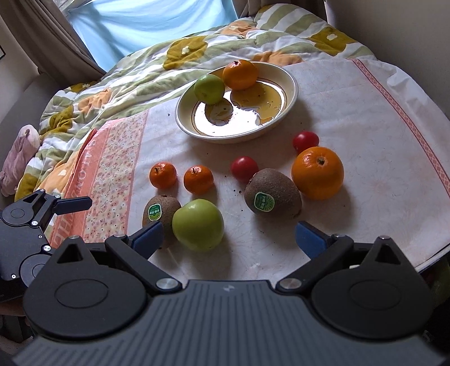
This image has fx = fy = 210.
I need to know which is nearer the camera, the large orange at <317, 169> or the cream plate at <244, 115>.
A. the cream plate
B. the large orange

B

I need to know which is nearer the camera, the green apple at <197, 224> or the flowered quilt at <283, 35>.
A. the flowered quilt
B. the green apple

B

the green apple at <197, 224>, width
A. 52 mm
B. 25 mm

A

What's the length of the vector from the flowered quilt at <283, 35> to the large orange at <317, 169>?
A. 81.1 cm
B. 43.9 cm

A

